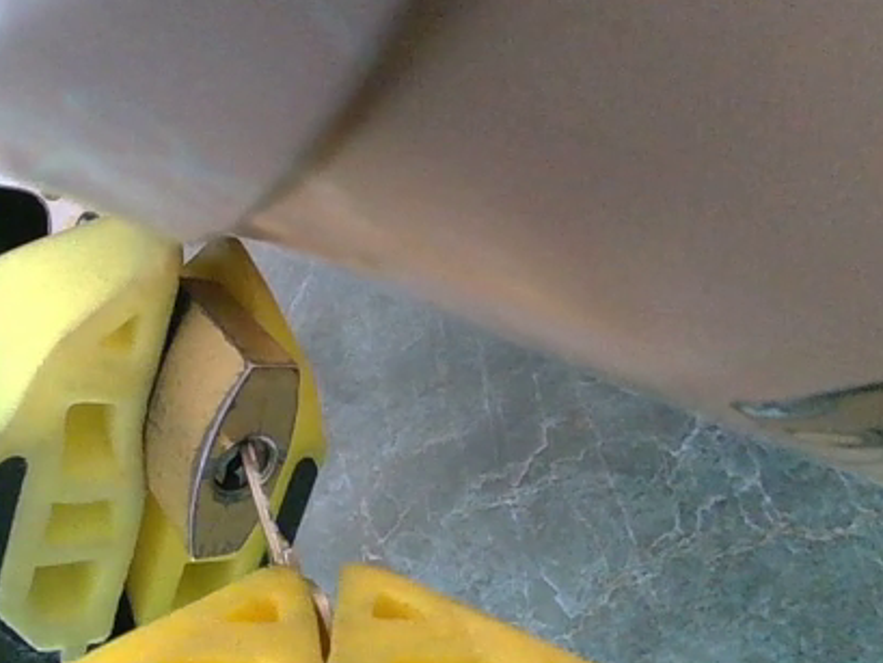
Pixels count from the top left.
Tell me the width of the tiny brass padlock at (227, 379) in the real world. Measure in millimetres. ~20 mm
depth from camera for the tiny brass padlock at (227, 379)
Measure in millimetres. ~111 mm
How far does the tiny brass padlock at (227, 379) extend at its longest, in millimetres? ~34 mm
